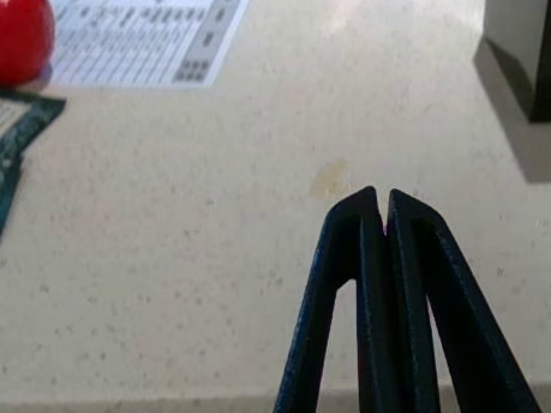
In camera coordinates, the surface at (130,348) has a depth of 33.2 cm.
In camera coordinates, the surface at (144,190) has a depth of 42.6 cm.
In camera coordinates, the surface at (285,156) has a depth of 44.5 cm.
